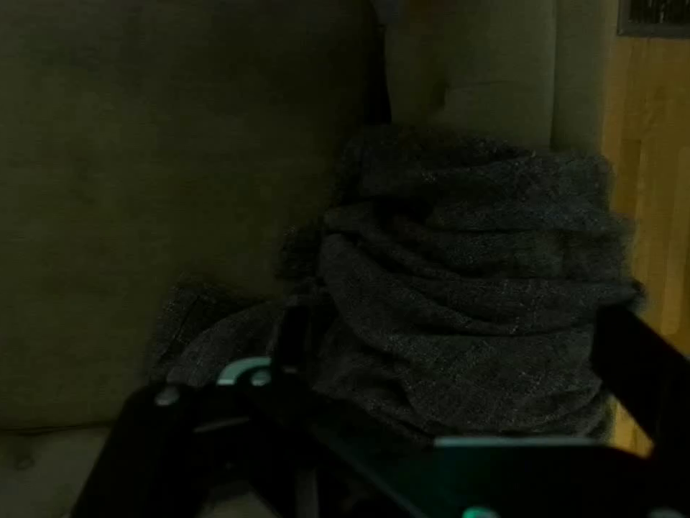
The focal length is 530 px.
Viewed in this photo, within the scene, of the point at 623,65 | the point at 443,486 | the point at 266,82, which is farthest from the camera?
the point at 623,65

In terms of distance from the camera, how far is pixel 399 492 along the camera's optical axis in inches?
2.95

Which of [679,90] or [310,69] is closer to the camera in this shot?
[310,69]

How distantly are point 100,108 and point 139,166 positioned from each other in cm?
7.8

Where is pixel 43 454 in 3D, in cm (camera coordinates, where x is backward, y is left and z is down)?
(-70.0, 39.6, 25.7)

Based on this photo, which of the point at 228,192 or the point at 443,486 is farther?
the point at 228,192

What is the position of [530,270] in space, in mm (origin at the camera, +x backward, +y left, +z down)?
(-482, -170, 10)

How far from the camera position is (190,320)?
68.3cm

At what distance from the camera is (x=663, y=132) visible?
4.051 ft

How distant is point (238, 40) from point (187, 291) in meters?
0.318

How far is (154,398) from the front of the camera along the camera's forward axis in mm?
106

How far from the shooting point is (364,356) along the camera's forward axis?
0.546 metres

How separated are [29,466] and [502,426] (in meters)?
0.600

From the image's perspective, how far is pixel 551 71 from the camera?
0.498 m

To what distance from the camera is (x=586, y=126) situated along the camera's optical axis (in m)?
0.521

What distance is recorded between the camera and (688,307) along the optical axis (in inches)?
52.77

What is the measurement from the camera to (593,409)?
51.8 centimetres

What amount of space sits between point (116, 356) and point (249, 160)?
1.012 ft

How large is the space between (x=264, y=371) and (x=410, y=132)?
46.3 centimetres

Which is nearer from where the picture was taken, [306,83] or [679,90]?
[306,83]

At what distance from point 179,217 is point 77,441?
13.16 inches

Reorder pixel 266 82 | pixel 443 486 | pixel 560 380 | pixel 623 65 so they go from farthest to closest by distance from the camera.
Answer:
pixel 623 65, pixel 266 82, pixel 560 380, pixel 443 486

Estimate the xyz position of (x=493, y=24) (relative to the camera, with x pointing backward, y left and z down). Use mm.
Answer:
(-479, -135, -214)
